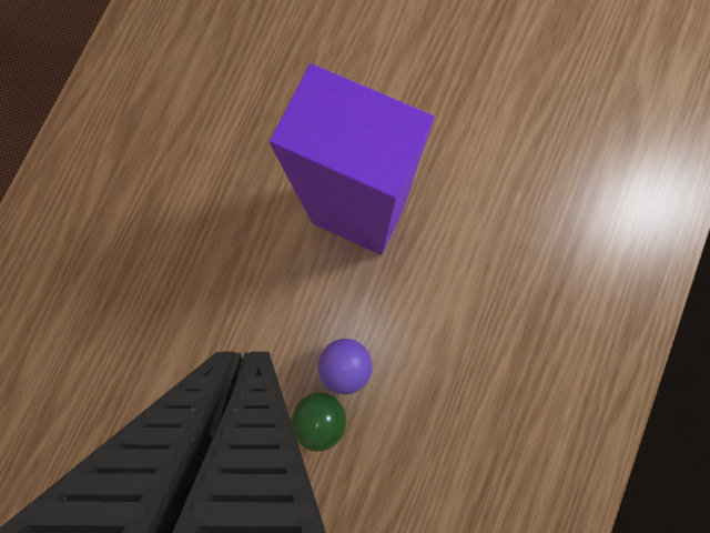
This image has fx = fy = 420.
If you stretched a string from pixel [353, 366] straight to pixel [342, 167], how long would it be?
21.8 cm
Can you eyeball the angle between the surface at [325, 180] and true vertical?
0°
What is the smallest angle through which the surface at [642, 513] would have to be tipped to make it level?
90°
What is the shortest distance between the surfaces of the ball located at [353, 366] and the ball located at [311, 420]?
0.5 cm
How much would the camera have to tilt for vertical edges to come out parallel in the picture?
82°
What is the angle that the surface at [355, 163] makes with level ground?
0°
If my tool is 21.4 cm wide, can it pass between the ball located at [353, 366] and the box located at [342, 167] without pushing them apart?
No
